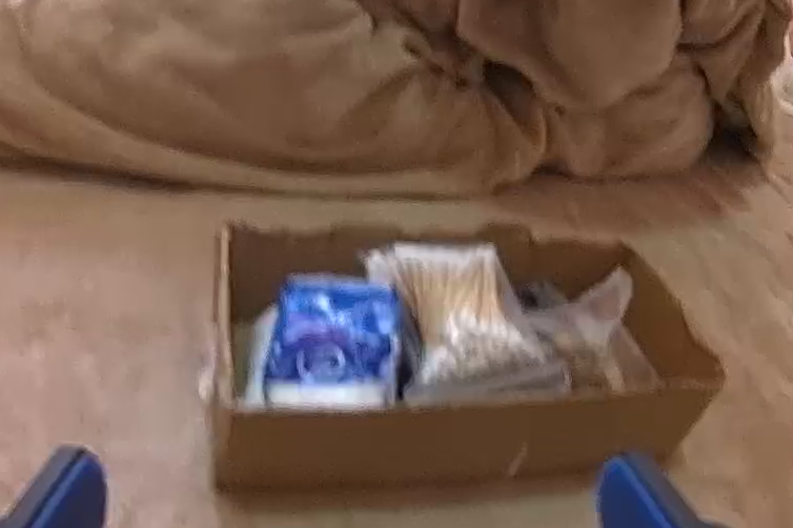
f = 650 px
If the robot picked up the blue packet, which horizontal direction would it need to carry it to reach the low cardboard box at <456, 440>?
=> Right
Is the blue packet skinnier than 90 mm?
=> Yes
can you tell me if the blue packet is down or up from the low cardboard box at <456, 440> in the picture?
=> Up
